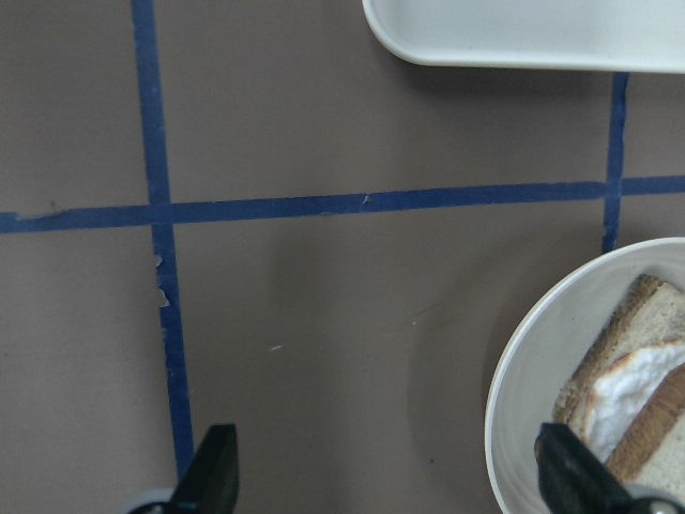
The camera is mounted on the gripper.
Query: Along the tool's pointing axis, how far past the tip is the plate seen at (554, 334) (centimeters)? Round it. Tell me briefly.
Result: The plate seen at (554, 334): 12 cm.
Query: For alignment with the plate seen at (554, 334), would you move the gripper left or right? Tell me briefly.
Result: Pretty sure it's right.
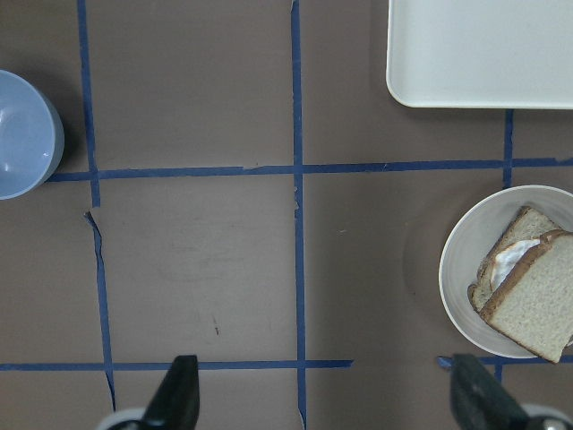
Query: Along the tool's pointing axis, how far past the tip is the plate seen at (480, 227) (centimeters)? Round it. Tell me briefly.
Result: The plate seen at (480, 227): 33 cm.
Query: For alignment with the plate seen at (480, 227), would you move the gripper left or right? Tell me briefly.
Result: Pretty sure it's right.
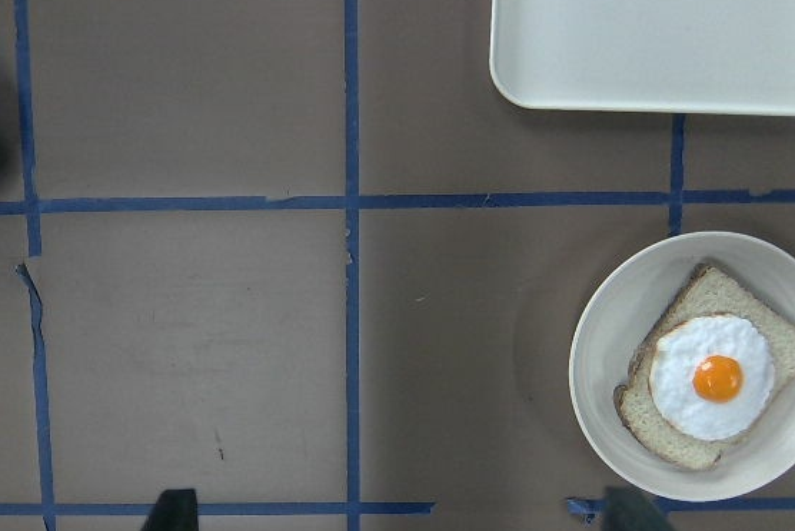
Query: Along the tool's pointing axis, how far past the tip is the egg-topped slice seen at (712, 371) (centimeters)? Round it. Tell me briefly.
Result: The egg-topped slice seen at (712, 371): 31 cm.
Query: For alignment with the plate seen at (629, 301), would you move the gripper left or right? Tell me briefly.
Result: Pretty sure it's right.
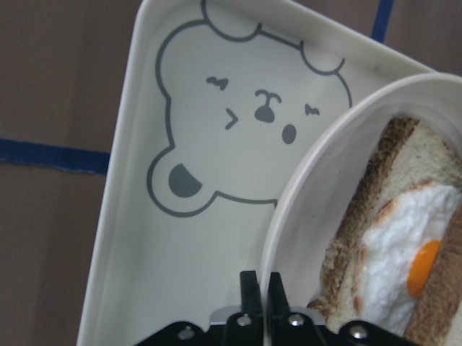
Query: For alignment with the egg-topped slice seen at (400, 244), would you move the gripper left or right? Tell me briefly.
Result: Pretty sure it's right.
